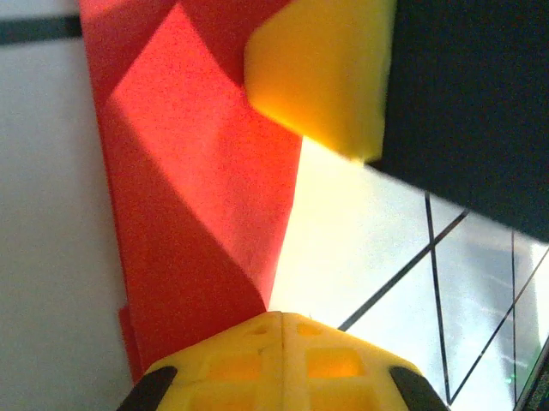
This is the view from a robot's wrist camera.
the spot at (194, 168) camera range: 72 millimeters
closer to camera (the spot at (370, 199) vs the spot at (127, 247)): The spot at (127, 247)
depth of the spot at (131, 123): 63 millimeters
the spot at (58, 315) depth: 62 millimeters
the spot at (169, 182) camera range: 69 millimeters
